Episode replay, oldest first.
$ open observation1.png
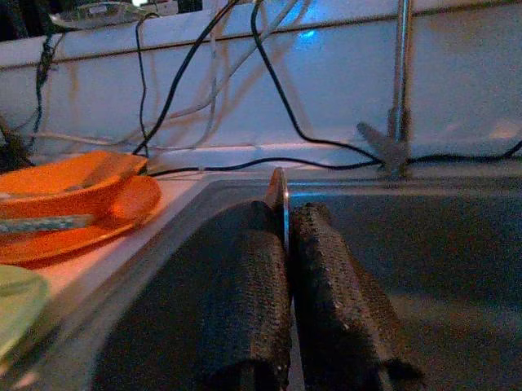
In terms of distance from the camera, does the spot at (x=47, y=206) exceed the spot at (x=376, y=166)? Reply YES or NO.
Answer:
NO
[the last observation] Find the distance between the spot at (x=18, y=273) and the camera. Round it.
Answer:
26 cm
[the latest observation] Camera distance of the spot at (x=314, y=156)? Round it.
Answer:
47 cm
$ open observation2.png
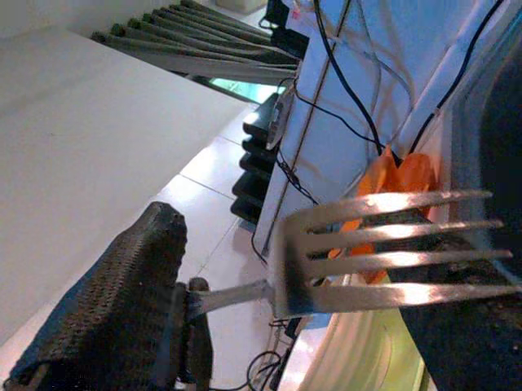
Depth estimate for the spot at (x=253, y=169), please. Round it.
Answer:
84 cm
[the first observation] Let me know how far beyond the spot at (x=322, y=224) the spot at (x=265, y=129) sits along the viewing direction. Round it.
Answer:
41 cm
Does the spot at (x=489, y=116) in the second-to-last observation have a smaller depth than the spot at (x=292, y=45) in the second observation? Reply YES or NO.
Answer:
YES
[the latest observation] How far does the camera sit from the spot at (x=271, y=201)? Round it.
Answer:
81 cm
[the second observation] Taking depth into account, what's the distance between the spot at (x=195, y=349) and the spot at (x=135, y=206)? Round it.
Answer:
87 cm
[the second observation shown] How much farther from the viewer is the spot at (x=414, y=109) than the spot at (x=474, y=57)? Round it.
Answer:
9 cm
